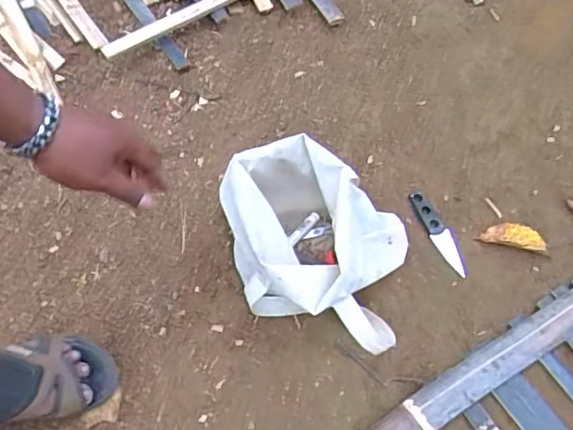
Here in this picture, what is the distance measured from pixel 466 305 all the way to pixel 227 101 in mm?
523

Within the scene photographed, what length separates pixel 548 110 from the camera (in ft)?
3.196

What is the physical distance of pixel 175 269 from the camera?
0.847m

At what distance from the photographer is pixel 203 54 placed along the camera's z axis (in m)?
1.018

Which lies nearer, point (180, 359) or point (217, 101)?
point (180, 359)

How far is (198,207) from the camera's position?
890mm

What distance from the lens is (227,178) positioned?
755 millimetres

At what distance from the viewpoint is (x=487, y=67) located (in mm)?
1015

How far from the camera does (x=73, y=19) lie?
1036 millimetres

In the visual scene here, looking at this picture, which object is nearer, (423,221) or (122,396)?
(122,396)

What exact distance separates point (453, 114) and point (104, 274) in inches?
25.09

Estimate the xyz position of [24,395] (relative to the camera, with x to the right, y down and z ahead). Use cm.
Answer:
(-33.7, 23.3, 72.4)

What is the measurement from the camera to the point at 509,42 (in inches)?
42.18

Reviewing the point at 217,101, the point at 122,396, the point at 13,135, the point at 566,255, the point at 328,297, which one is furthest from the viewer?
the point at 217,101

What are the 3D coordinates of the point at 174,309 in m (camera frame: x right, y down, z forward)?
(-0.164, 0.139, 0.821)

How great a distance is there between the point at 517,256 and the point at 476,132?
0.767ft

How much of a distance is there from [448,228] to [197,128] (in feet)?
1.471

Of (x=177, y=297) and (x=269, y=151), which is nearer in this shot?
(x=269, y=151)

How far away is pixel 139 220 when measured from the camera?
0.866 m

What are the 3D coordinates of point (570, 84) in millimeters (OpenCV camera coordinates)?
(521, -240, 1010)

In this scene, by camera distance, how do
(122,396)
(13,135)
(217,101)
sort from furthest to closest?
(217,101), (122,396), (13,135)

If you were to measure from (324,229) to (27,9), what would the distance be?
0.687 meters

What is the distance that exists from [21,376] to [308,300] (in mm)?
386
